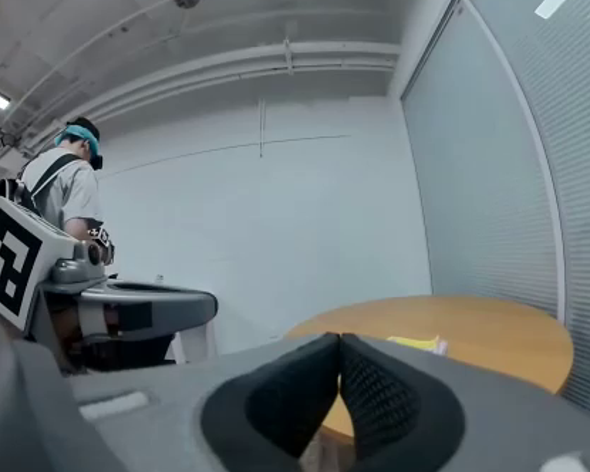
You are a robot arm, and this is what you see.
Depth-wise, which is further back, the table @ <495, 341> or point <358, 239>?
The farther one is point <358, 239>.
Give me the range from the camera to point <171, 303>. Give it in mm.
Point <171, 303> sits about 166 millimetres away.
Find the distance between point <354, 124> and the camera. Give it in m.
That's 1.989 metres.
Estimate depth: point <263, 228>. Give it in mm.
Around 1972 millimetres.
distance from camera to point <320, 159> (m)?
About 1.982 metres from the camera.
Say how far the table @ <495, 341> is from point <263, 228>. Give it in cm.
About 181.3 centimetres.
